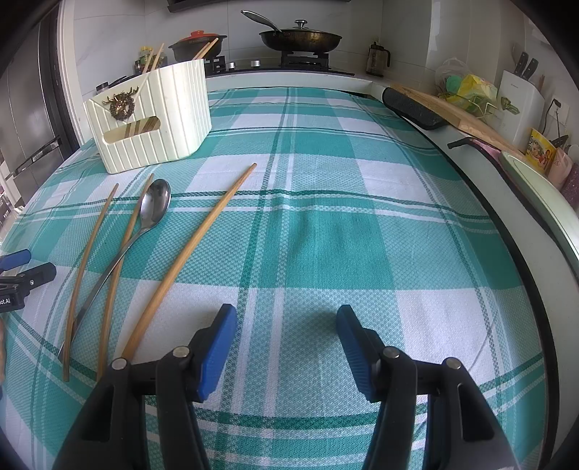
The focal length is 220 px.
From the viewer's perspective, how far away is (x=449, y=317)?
4.55 inches

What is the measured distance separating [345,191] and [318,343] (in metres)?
0.139

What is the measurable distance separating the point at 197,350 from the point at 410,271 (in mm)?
141

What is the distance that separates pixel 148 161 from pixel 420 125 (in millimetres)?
441

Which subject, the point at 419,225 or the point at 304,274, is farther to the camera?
the point at 419,225

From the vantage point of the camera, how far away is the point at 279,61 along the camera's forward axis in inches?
32.41

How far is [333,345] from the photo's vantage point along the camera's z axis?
111mm

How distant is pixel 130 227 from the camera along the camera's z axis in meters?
0.166

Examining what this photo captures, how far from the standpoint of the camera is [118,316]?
0.116 meters

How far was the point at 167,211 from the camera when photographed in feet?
0.591

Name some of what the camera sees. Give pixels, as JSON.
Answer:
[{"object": "chopsticks", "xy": [155, 62]}]

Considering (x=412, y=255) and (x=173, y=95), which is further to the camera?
(x=173, y=95)

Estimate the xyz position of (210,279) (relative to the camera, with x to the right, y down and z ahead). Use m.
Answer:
(-0.048, 0.019, 0.138)

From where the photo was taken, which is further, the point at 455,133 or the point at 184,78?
the point at 455,133

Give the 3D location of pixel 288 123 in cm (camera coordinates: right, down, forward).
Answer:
(0.5, -20.5, 31.7)

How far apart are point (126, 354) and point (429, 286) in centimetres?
20.6

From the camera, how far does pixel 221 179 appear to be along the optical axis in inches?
8.28

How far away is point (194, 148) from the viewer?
250mm
